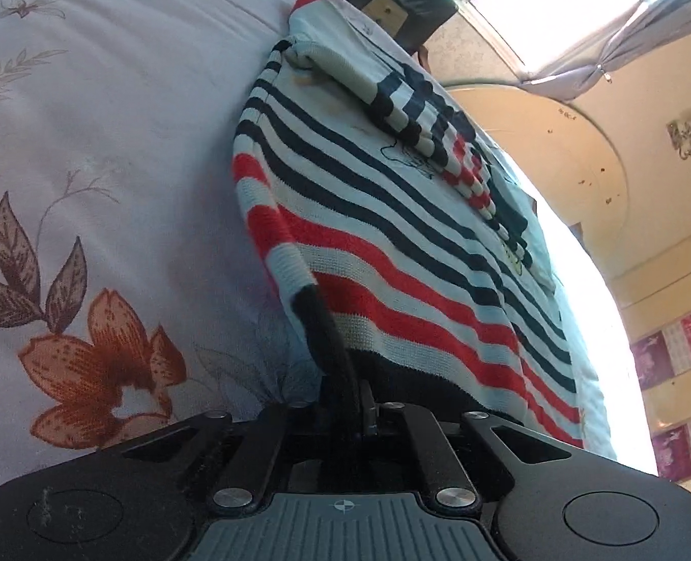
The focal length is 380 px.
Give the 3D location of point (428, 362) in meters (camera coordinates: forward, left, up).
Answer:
(0.206, -0.046, -0.045)

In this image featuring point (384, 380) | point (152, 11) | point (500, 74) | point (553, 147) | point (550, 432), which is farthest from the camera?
point (553, 147)

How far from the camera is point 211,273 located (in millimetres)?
148

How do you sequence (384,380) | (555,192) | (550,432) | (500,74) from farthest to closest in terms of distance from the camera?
(555,192), (500,74), (550,432), (384,380)

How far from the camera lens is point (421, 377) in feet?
0.639

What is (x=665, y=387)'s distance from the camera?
1.972 metres

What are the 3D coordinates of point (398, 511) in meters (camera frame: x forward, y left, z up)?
(0.058, -0.009, -0.040)

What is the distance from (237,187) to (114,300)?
0.240 ft

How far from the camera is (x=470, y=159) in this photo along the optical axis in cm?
44.2

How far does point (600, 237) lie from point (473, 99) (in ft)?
4.733

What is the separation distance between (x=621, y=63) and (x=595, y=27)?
0.725ft

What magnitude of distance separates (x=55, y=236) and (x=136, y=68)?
117mm

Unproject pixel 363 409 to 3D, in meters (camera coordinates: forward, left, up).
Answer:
(0.104, -0.005, -0.037)

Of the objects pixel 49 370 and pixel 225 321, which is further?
pixel 225 321

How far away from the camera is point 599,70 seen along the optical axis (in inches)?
54.01

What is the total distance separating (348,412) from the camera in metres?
0.101

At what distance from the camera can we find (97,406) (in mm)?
94

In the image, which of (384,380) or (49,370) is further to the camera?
(384,380)

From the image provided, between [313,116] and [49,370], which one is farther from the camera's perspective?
[313,116]

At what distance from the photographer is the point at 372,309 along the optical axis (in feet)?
0.626

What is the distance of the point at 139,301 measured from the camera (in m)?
0.124

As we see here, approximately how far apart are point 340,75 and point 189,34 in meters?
0.125

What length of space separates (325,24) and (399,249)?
0.902 ft
